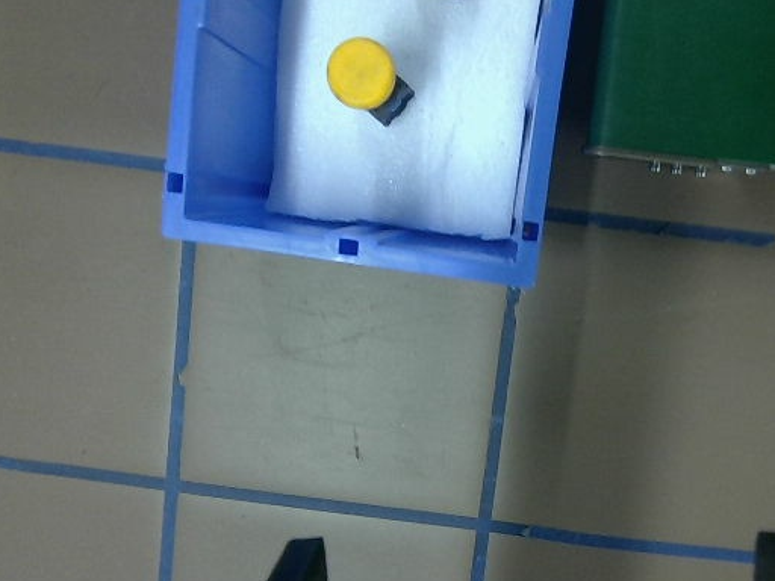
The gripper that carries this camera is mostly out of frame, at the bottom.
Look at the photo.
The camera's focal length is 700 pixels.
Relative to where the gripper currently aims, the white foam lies 4.4 cm left and 10.9 cm up.
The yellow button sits 31.0 cm from the gripper's fingertips.
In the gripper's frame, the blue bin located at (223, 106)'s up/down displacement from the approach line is 14.2 cm up.
